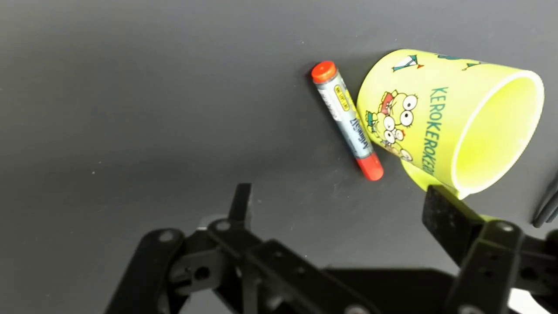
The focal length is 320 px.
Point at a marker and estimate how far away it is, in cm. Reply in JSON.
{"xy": [326, 76], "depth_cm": 22.7}
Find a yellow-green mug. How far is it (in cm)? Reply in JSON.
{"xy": [450, 108], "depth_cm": 19.7}
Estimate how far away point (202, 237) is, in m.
0.115
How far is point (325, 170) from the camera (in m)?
0.287
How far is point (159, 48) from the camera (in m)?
0.183
